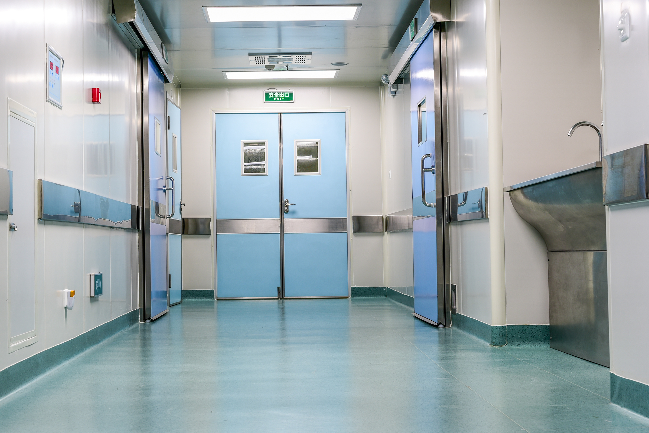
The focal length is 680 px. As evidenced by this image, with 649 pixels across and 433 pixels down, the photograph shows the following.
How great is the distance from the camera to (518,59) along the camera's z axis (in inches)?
174

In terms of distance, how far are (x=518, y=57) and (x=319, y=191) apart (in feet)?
15.6

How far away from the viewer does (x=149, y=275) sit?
6.12 metres

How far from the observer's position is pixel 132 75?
5.91 meters

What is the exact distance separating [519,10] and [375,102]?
4624mm

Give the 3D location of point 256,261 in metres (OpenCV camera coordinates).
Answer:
(-0.88, 0.57, 8.82)

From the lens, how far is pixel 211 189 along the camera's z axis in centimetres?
880

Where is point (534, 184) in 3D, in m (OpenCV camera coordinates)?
(1.18, -0.18, 3.95)

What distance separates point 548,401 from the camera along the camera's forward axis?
2.89 meters

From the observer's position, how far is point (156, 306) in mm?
6438

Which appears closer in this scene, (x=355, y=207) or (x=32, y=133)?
(x=32, y=133)

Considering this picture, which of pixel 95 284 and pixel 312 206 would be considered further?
pixel 312 206

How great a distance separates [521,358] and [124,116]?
3563 mm

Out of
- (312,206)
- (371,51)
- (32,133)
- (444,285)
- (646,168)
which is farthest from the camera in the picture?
(312,206)

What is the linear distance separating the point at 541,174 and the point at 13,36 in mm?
3196

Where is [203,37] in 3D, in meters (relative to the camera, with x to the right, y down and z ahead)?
(-1.21, -1.79, 6.72)

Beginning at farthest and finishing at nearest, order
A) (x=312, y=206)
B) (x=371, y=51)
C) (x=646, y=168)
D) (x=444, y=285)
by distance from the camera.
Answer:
(x=312, y=206) → (x=371, y=51) → (x=444, y=285) → (x=646, y=168)

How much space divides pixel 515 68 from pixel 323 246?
191 inches

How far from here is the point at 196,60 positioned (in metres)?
7.56

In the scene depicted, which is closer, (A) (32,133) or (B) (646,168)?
(B) (646,168)

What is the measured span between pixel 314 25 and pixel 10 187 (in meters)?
4.09

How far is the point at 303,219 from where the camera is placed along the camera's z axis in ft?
29.2

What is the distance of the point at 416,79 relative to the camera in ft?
20.9
